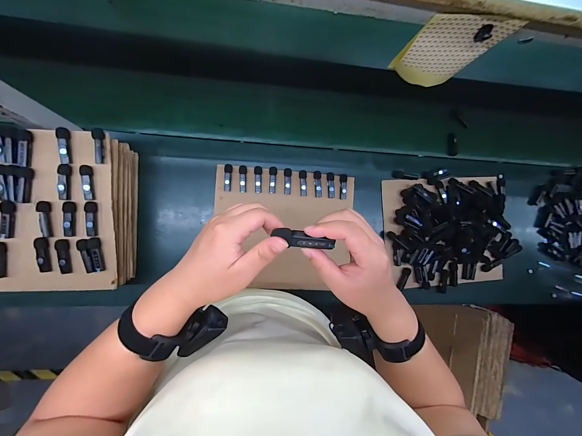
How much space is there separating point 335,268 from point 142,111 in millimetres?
655

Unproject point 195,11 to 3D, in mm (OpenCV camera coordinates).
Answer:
(-232, -501, 625)

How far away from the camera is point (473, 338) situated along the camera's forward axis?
80.2cm

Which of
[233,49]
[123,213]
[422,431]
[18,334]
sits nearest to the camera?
[422,431]

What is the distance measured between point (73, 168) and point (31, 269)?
20.2 centimetres

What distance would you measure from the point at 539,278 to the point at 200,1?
1173 mm

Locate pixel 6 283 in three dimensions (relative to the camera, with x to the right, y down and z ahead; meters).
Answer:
(-0.528, 0.122, 0.479)

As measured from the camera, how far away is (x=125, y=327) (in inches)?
10.18

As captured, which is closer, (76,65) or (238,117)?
(76,65)

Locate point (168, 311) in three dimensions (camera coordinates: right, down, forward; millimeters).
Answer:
(-118, 91, 248)

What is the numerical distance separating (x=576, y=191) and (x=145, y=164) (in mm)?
1192

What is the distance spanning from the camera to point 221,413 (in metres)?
0.194

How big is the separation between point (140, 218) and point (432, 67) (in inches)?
25.32

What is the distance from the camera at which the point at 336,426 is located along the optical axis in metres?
0.201

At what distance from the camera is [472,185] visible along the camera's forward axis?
28.40 inches

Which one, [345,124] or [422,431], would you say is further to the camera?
[345,124]

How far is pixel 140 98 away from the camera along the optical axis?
63.5cm

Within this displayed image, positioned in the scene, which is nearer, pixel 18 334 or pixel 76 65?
pixel 76 65

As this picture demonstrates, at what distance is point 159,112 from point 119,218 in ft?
1.029

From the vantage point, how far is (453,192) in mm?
703

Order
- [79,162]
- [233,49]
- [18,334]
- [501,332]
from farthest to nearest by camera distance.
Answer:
[18,334], [501,332], [233,49], [79,162]

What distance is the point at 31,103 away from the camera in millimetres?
438

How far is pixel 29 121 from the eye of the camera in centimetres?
45.4
